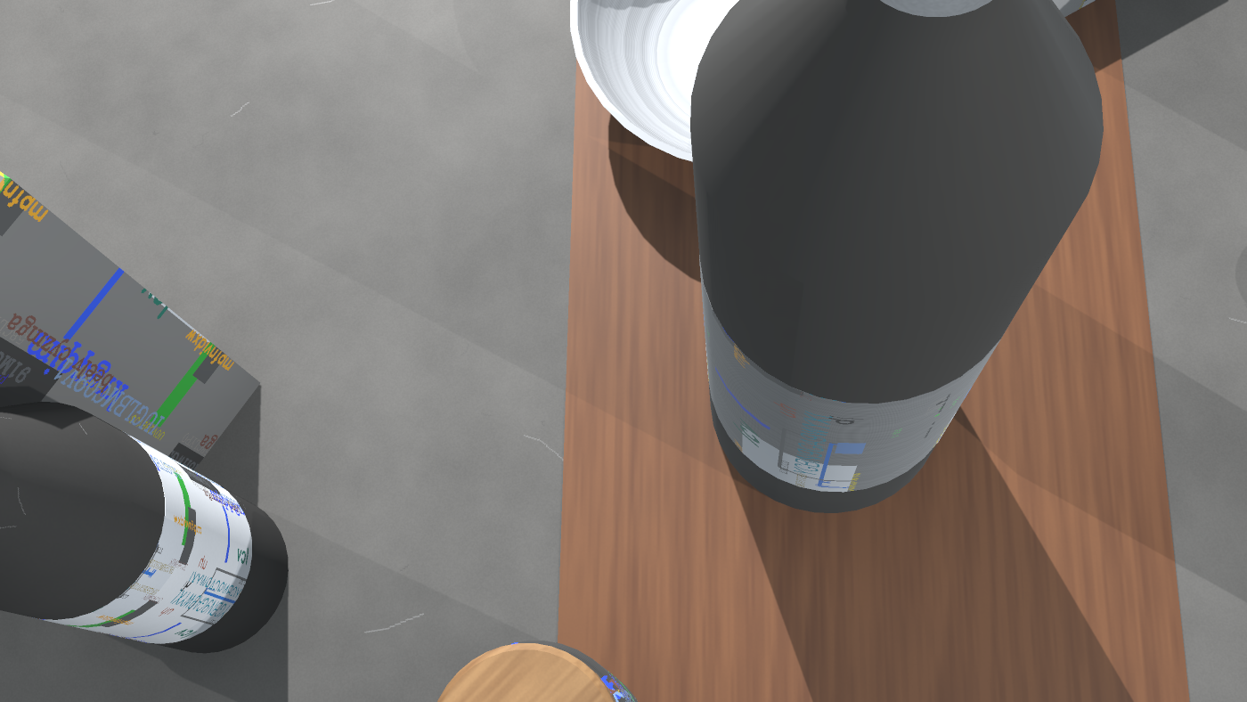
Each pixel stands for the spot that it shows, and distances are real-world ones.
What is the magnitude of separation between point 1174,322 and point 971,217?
0.285 meters

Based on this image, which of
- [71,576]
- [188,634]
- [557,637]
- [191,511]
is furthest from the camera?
[557,637]

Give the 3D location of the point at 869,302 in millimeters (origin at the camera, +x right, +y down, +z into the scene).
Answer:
(51, -10, 275)

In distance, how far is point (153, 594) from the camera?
40.7cm

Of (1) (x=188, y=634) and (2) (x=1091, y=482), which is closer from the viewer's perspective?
(1) (x=188, y=634)

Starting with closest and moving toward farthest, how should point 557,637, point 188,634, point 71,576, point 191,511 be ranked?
point 71,576 < point 191,511 < point 188,634 < point 557,637

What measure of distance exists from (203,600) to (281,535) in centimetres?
7.0

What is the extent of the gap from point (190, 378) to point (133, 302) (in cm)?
6.1

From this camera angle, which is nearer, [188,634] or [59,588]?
[59,588]

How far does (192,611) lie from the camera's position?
1.440ft

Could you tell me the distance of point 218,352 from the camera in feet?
1.599

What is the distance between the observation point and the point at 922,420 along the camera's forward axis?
0.379 m

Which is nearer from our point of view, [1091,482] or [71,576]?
[71,576]

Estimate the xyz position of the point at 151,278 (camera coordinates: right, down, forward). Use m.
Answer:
(-0.194, -0.030, 0.547)

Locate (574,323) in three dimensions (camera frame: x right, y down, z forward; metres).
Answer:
(-0.020, -0.011, 0.526)

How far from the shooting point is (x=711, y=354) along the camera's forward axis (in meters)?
0.410

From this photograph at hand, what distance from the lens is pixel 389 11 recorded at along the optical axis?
57.7 cm

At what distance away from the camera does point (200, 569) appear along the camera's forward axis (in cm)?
42.7

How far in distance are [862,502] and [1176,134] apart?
0.657ft

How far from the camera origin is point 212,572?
436mm

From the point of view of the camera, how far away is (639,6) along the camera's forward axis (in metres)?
0.552

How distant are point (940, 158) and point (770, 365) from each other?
0.106 meters

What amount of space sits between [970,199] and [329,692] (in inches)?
13.04
